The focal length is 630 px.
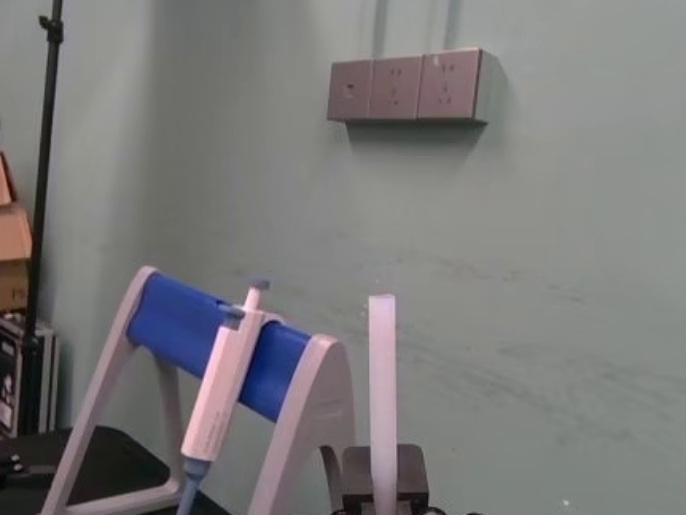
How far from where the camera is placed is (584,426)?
694 mm

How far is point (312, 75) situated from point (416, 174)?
10.72 inches

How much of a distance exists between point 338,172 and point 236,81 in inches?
12.70

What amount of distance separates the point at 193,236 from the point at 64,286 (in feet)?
2.078

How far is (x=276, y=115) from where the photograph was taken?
106.2cm

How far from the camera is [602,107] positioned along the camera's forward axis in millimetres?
682

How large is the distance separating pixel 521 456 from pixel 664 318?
23.7cm

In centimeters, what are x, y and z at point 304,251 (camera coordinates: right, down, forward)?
(-6.2, -0.9, 101.2)

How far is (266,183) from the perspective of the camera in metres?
1.078

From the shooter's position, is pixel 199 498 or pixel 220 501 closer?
pixel 199 498

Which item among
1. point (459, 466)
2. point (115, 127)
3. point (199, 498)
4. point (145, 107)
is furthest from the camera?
point (115, 127)

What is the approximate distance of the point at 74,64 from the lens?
1639 mm

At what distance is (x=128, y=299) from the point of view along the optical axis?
642mm

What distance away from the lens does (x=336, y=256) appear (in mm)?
960

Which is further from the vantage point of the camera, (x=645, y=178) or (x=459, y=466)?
(x=459, y=466)

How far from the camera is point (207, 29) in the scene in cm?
120.8

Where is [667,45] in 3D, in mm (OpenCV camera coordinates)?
(334, -219, 636)
